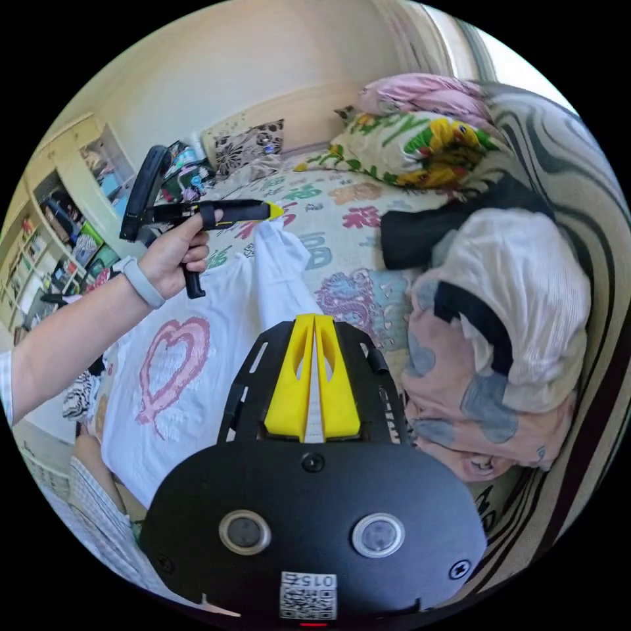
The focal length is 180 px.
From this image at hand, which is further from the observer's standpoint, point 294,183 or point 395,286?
point 294,183

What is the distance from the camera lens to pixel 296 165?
894 mm

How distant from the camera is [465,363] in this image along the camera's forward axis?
14.3 cm

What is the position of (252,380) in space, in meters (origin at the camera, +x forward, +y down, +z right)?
(0.074, 0.026, -0.026)

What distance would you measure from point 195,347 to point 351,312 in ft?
1.00

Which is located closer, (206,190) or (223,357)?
(223,357)

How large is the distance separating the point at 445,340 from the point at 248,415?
209 millimetres

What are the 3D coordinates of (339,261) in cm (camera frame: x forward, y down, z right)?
(35.0, -11.4, 5.0)

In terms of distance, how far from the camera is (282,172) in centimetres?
89.7

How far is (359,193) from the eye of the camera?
1.701ft

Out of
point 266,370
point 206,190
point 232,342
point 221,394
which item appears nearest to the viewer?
point 266,370

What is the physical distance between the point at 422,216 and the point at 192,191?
193.8 centimetres

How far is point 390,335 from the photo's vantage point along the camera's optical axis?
0.826 feet

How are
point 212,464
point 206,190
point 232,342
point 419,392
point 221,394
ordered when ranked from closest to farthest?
1. point 212,464
2. point 419,392
3. point 221,394
4. point 232,342
5. point 206,190

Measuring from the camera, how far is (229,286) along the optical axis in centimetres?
39.1

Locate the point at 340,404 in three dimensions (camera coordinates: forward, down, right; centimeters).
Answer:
(6.5, 3.2, 1.0)

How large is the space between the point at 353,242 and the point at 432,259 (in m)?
0.17

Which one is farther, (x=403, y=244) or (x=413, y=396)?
(x=403, y=244)

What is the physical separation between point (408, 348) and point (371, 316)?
0.07 m

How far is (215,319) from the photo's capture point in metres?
0.35

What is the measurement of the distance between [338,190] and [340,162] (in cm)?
31.8

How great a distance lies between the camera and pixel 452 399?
5.45 inches

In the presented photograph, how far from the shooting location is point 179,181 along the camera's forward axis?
116.2 centimetres
